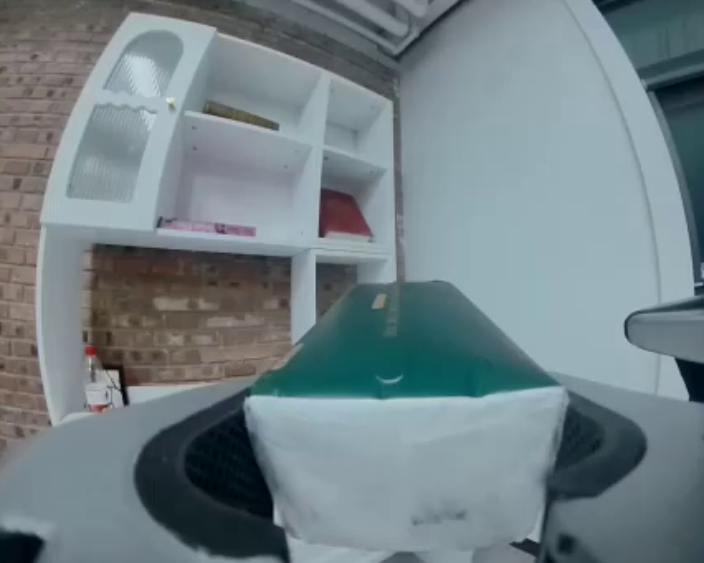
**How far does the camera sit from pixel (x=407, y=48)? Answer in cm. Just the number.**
125.9

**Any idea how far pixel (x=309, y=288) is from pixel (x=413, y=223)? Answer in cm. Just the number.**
73.7

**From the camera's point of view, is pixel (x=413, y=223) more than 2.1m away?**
Nope

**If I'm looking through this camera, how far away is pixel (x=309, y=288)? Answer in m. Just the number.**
0.716

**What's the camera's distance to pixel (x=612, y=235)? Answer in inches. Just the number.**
19.3

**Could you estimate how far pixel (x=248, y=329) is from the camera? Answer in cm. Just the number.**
91.2

